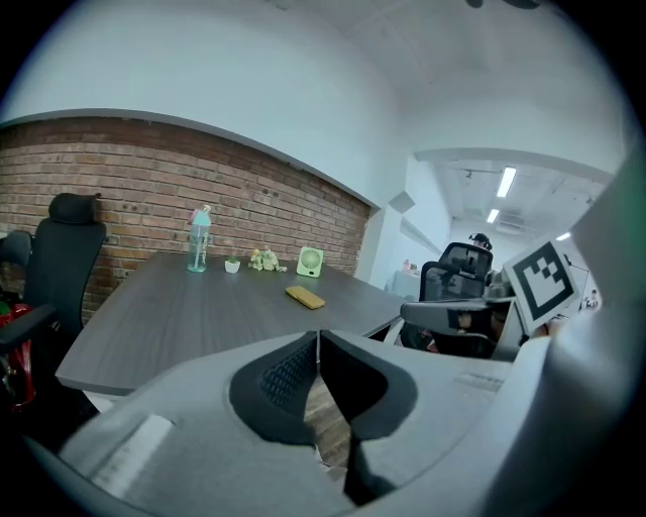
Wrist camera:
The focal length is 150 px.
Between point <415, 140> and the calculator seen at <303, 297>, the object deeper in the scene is point <415, 140>.
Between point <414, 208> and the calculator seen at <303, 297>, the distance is 2415 mm.
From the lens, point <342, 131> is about 973 mm away.
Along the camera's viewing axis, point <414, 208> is 2152 mm out.
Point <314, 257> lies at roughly 895 mm from the camera.
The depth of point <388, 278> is 1968 mm.
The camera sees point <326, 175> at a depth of 1004 mm.
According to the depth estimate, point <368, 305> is 633 mm from the camera.
